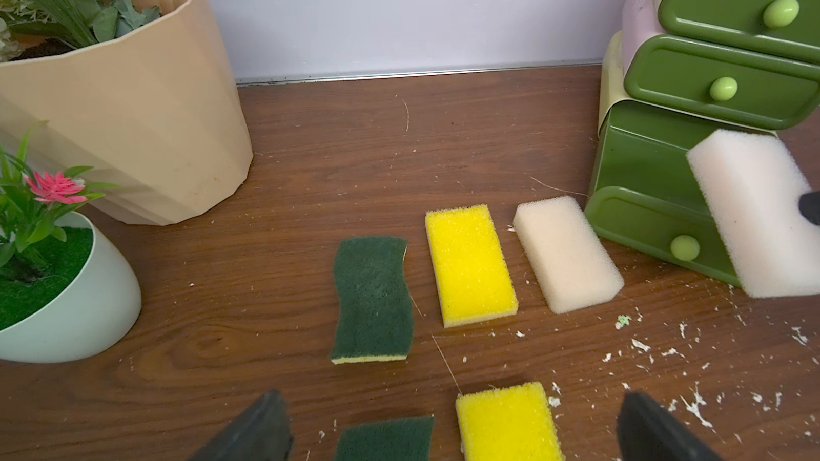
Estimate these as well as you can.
(1) How far is the pale cream sponge located at (766, 215) from where the picture was taken? Reply in plain English.
Solution: That's 23.6 cm.
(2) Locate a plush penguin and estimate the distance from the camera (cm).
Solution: This photo doesn't show any plush penguin.
